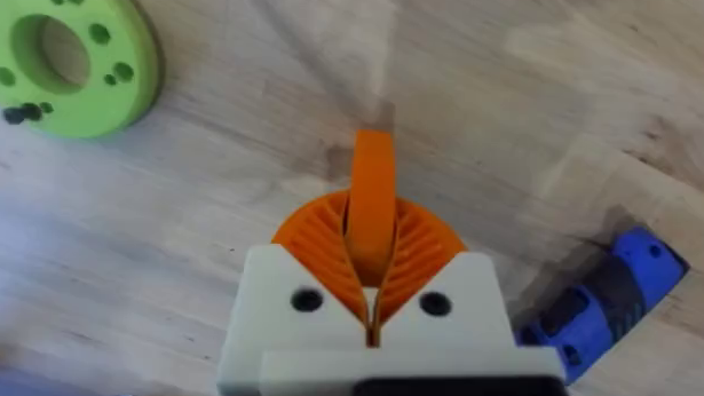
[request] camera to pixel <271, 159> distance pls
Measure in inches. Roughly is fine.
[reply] 11 inches
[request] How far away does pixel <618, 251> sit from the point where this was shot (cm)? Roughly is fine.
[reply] 28 centimeters
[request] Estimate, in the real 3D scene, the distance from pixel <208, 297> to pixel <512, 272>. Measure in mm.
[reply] 225 millimeters
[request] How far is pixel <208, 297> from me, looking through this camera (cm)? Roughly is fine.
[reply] 32 centimeters
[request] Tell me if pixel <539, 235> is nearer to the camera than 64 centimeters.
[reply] Yes
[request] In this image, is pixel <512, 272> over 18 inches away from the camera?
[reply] No
